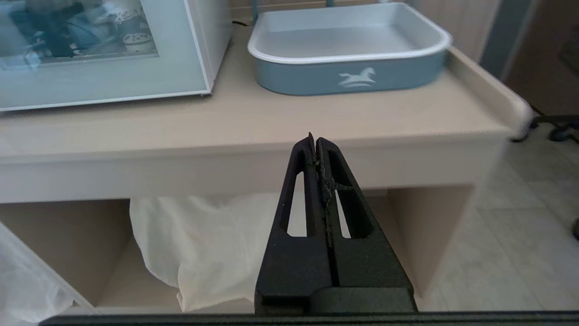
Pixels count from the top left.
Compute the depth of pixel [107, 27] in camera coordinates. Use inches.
About 15.9 in.
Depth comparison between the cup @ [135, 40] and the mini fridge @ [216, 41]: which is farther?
The mini fridge is farther.
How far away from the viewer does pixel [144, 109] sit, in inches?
The camera is 18.5 in from pixel [144, 109].
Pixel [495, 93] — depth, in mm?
It's about 389 mm away.
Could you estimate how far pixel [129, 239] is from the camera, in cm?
Estimated at 86.5 cm.
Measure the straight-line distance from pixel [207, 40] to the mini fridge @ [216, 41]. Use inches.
About 2.5 in apart.
